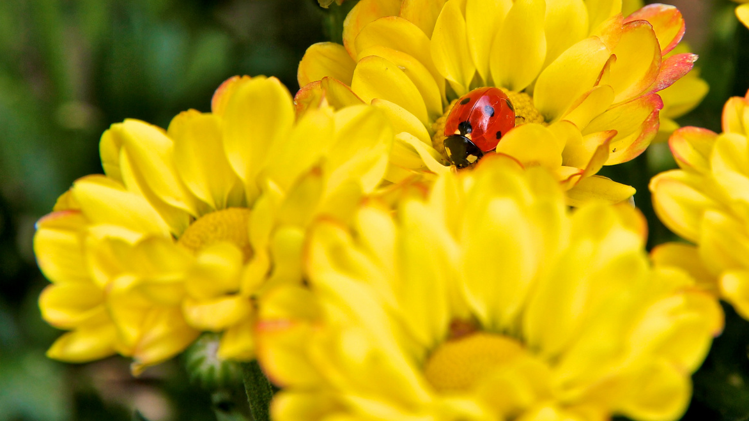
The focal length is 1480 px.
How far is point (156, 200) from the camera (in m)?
0.15
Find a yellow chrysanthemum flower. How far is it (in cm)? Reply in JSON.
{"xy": [517, 55], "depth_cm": 15.7}
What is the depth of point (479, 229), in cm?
12.7
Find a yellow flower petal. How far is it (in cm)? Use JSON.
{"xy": [255, 126], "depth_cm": 14.1}
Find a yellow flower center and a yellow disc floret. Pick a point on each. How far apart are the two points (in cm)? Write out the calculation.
Yellow flower center: pixel (520, 112), depth ≈ 15.9 cm
Yellow disc floret: pixel (469, 360), depth ≈ 13.0 cm
Offset in the image plane ≈ 2.4 cm
Depth offset = 15.9 − 13.0 = 2.9 cm
Distance = √(offset in the image plane² + depth offset²) = √(2.4² + 2.9²) = 3.8 cm
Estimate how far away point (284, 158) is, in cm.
13.8
